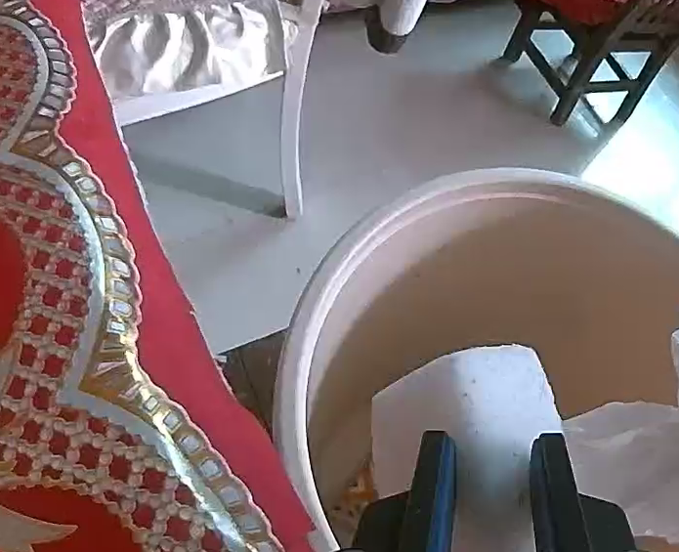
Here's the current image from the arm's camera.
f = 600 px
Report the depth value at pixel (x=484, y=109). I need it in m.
~1.338 m.

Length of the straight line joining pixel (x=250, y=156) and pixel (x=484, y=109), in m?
~0.556 m.

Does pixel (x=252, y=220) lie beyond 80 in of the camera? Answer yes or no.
No.

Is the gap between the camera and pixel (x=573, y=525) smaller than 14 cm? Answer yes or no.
Yes.

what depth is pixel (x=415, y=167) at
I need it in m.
~1.217 m.

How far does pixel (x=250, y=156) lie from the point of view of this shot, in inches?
~45.8 in.

